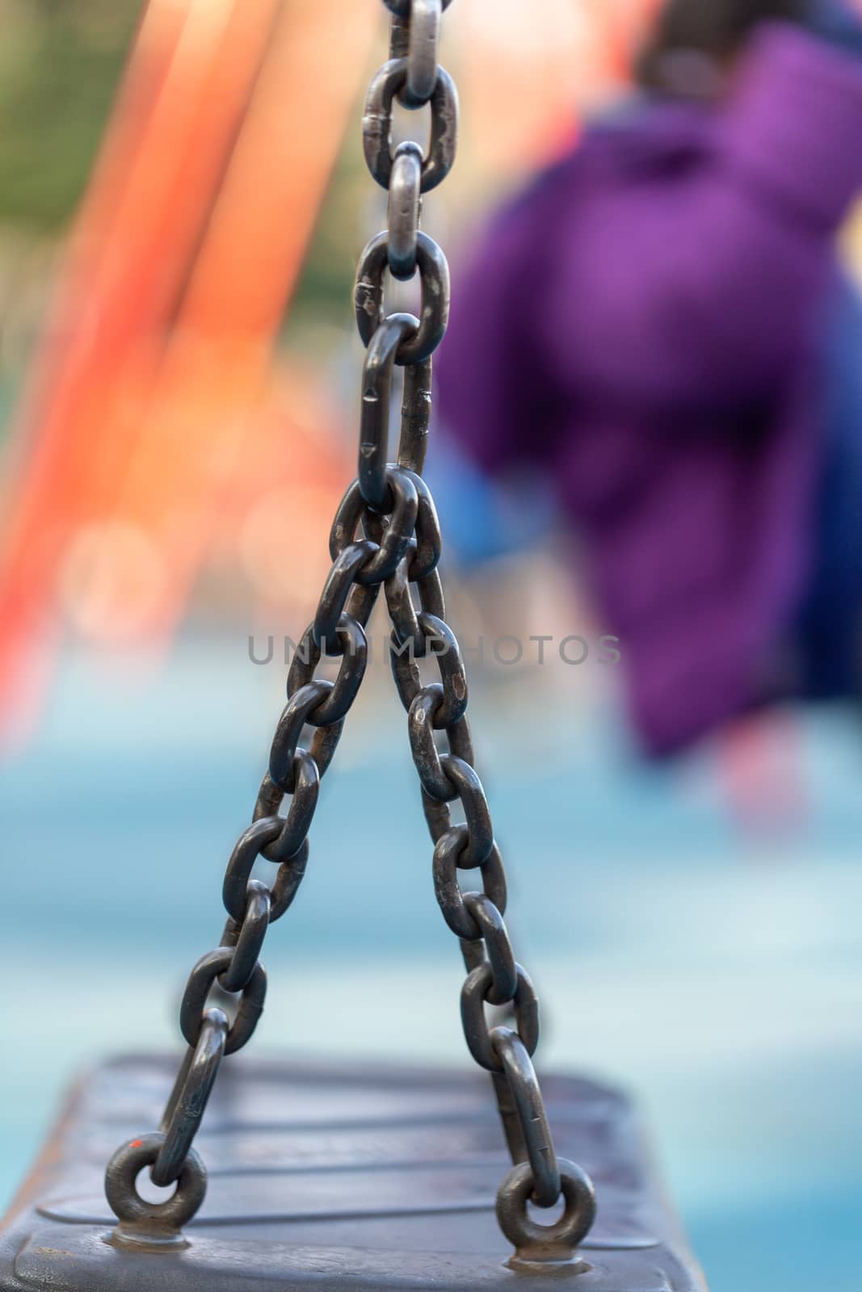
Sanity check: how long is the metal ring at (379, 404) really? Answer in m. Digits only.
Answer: 0.050
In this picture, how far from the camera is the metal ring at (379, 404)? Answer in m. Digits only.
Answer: 0.606
